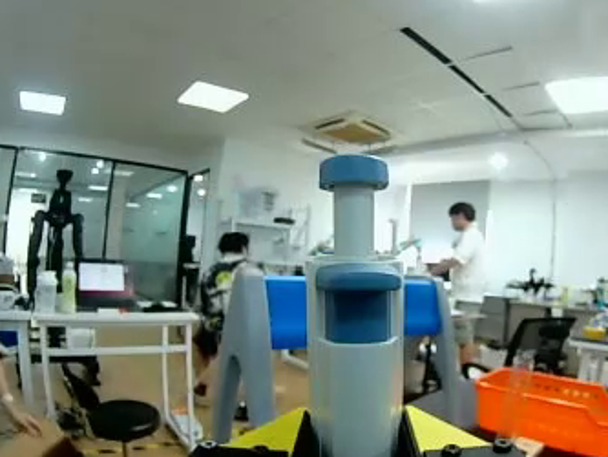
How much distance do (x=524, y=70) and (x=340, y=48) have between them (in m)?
1.433

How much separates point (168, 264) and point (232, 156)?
79.61 inches

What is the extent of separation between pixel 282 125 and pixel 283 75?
4.114 feet

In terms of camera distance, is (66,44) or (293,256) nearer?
(66,44)

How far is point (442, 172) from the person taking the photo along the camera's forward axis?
210.28 inches

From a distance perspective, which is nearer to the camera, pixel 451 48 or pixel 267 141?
pixel 451 48

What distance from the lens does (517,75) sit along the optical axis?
2.584 m

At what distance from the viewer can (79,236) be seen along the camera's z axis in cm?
268.4

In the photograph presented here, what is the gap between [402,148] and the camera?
4794 mm

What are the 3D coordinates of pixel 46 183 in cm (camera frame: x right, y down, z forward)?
(-374.3, -73.0, 469.9)

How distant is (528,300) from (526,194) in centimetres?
176.9

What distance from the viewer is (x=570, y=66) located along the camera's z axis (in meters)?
2.226

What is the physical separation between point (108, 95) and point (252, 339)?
428.7 centimetres

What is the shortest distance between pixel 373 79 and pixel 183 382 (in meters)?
2.979

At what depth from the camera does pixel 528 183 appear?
480.2 cm

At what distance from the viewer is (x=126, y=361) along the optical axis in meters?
3.175

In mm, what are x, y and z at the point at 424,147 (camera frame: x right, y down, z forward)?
(1461, -1025, 4561)

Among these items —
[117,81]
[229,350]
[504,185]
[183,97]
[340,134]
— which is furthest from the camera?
[504,185]

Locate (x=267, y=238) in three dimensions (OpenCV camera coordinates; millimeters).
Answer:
(-492, 132, 5218)

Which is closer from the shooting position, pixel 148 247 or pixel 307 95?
pixel 307 95

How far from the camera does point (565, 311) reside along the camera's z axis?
349.5 cm

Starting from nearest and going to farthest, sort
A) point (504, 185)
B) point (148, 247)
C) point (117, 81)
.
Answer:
point (117, 81), point (504, 185), point (148, 247)

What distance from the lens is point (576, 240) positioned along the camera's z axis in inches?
164.40
